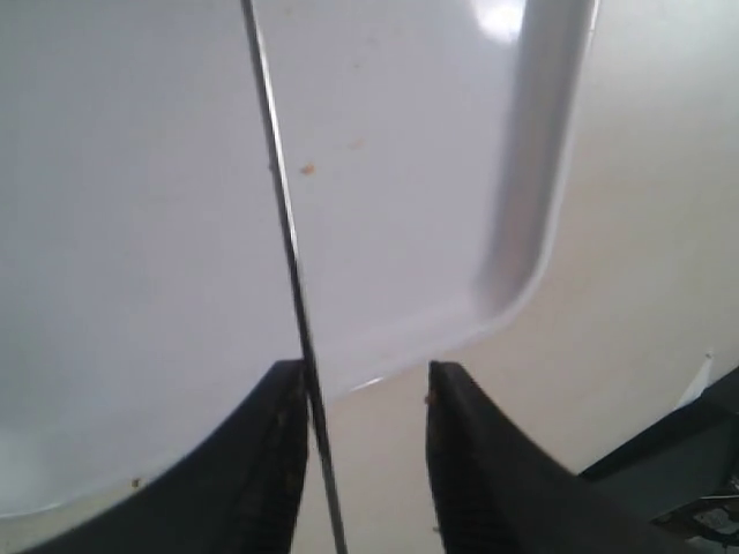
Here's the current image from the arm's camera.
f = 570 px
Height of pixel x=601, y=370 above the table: 0.0 centimeters.
